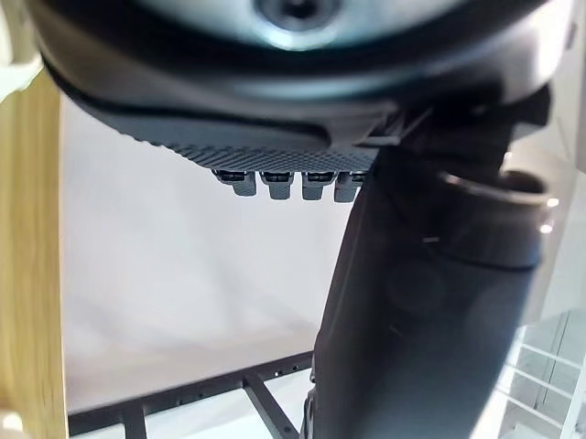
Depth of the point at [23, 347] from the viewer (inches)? approximately 10 in
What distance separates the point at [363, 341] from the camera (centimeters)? approximately 5 cm
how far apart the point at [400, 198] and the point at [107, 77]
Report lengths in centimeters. approximately 5 cm
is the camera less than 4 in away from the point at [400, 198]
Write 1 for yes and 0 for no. 1
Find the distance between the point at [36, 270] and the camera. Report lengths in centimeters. approximately 26 cm
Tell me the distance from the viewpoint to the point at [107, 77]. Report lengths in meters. approximately 0.05 m
